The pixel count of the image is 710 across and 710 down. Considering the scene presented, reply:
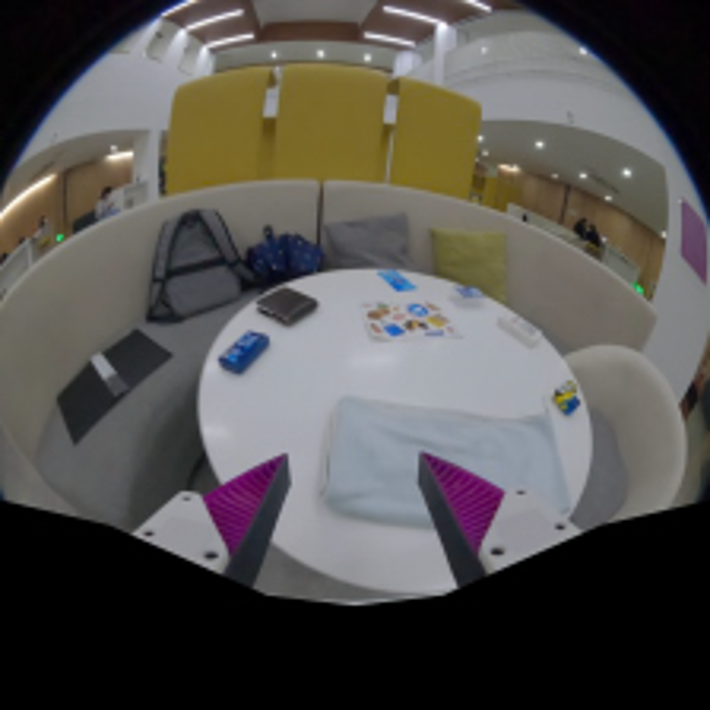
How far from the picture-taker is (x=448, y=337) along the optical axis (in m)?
0.590

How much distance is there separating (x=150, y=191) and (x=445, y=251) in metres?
5.645

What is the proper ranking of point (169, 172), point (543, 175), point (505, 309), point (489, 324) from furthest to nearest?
point (543, 175) → point (169, 172) → point (505, 309) → point (489, 324)

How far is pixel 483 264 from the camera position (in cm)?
123.9

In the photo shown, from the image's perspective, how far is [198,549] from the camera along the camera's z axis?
0.060 metres

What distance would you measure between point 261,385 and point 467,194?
1679mm

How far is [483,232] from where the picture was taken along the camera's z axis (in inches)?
48.05

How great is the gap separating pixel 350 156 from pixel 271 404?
136.9 centimetres

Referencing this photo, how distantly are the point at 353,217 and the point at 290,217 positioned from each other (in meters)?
0.321

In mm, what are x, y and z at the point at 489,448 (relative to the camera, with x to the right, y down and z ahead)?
(199, 140, 361)

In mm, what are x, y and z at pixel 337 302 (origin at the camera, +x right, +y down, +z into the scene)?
(-43, -124, 662)

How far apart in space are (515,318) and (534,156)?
8.245m

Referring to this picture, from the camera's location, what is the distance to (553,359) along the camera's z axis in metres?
0.575

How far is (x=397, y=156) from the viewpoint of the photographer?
1236mm

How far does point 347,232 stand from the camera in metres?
1.239

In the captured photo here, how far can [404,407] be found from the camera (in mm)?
419

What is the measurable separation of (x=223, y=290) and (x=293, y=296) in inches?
23.14

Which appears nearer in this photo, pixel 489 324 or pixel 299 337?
pixel 299 337

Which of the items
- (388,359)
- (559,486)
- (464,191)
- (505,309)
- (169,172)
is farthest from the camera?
(464,191)

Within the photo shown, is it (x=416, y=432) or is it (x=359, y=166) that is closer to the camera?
(x=416, y=432)

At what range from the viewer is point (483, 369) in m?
0.519

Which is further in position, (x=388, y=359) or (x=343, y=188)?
(x=343, y=188)

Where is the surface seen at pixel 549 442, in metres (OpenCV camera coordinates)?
(0.340, 0.154, 0.377)
